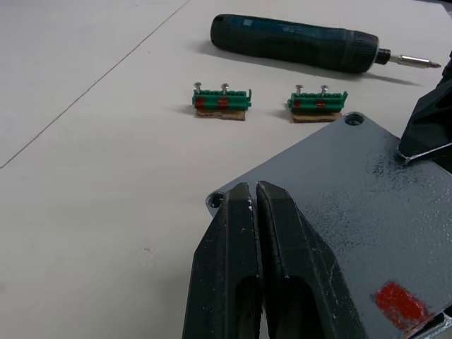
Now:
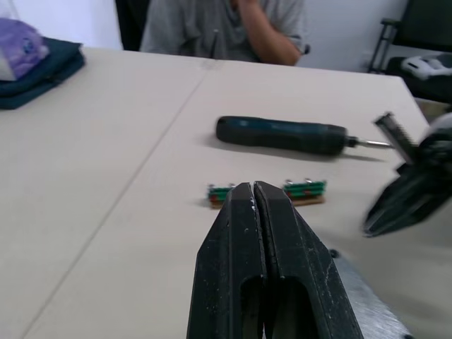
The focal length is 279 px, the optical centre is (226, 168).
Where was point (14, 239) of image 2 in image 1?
out of view
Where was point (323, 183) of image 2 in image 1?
[343, 96]
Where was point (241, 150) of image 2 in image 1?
[241, 59]
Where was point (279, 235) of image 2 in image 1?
on the gripper
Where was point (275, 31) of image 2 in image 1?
out of view
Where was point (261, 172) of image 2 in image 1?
[265, 84]
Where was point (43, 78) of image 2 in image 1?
out of view
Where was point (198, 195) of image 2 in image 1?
[182, 101]
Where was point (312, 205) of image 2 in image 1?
[326, 123]
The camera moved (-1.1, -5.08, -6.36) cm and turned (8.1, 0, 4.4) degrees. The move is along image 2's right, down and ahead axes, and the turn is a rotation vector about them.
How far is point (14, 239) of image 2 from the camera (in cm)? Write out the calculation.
Same point in image 1: out of view, so can't triangulate
Depth by eye ≈ 26.8 cm
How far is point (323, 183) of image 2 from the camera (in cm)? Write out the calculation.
Same point in image 1: (343, 96)
Lens distortion: small
Without the rotation = (343, 96) rotated by (-8.1, 0, -4.4) degrees = (336, 128)
Disparity in y = 128 − 183 = -55 px
Pixels from centre = 128 − 168 = -40 px
Depth = (focal length × move down − pixels from centre × move ahead) / disparity = (279 × (-5.08) − (-40) × (-6.36)) / (-55) = (-1417.32 − 254.4) / (-55) = -1671.72 / (-55) = 30.4 cm
